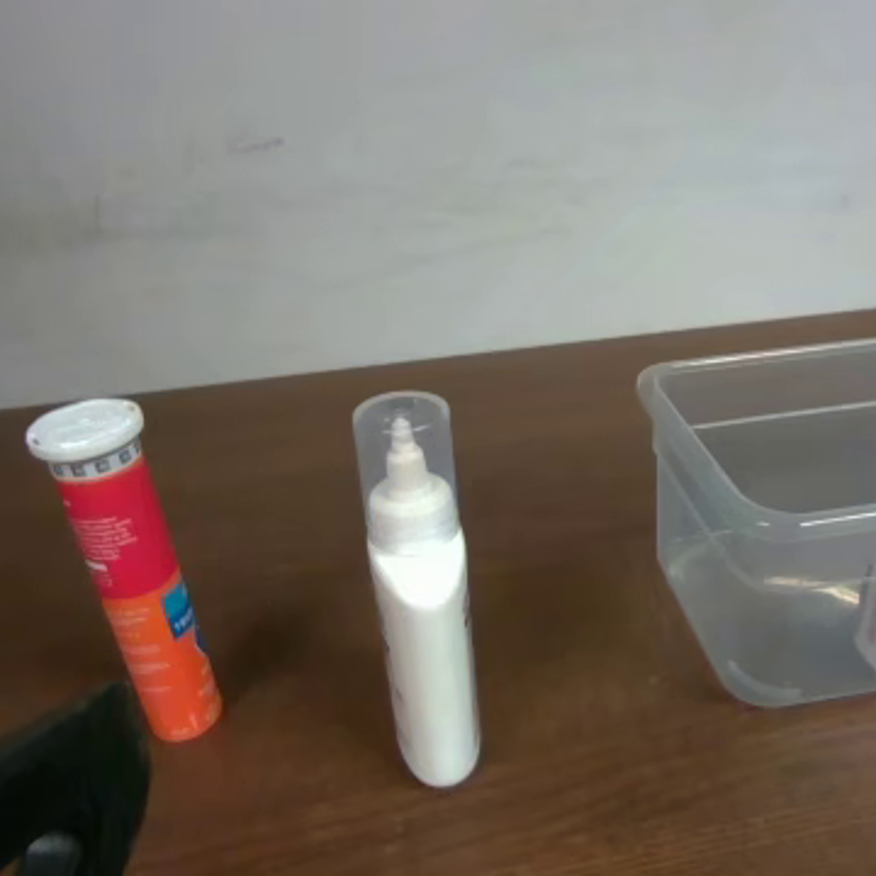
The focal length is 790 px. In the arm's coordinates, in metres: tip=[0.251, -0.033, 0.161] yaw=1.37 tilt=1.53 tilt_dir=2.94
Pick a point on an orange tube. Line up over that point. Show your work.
Orange tube: at (137, 573)
Where the gripper would land: below the image
Offset right in the image ≈ -0.140 m
Offset up in the image ≈ 0.150 m
Image right, in the arm's axes = (cos(yaw), sin(yaw)) = (cos(1.37), sin(1.37)) = (0.199, 0.980)
Image up, in the arm's axes = (-sin(yaw), cos(yaw)) = (-0.980, 0.199)
Move = offset right * image right + offset up * image up = -0.140 * (0.199, 0.980) + 0.150 * (-0.980, 0.199) = (-0.175, -0.107) m
Target = tip + move = (0.251, -0.033) + (-0.175, -0.107) = (0.076, -0.140) m
Distance to move = sqrt((-0.175)^2 + (-0.107)^2) = 0.205 m
Lined up before the move (within 0.02 m)? 0.205 >= 0.02, so no
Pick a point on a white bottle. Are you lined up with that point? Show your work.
White bottle: at (422, 607)
Where the gripper would land: below the image
Offset right in the image ≈ -0.036 m
Offset up in the image ≈ 0.120 m
Image right, in the arm's axes = (cos(yaw), sin(yaw)) = (cos(1.37), sin(1.37)) = (0.199, 0.980)
Image up, in the arm's axes = (-sin(yaw), cos(yaw)) = (-0.980, 0.199)
Move = offset right * image right + offset up * image up = -0.036 * (0.199, 0.980) + 0.120 * (-0.980, 0.199) = (-0.125, -0.011) m
Target = tip + move = (0.251, -0.033) + (-0.125, -0.011) = (0.126, -0.044) m
Distance to move = sqrt((-0.125)^2 + (-0.011)^2) = 0.125 m
Lined up (within 0.02 m)? 0.125 >= 0.02, so no
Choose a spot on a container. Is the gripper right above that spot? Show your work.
Container: at (728, 526)
Where the gripper would land: below the image
Offset right in the image ≈ 0.065 m
Offset up in the image ≈ 0.153 m
Image right, in the arm's axes = (cos(yaw), sin(yaw)) = (cos(1.37), sin(1.37)) = (0.199, 0.980)
Image up, in the arm's axes = (-sin(yaw), cos(yaw)) = (-0.980, 0.199)
Move = offset right * image right + offset up * image up = 0.065 * (0.199, 0.980) + 0.153 * (-0.980, 0.199) = (-0.137, 0.094) m
Target = tip + move = (0.251, -0.033) + (-0.137, 0.094) = (0.114, 0.061) m
Distance to move = sqrt((-0.137)^2 + 0.094^2) = 0.166 m
Lined up (within 0.02 m)? 0.166 >= 0.02, so no
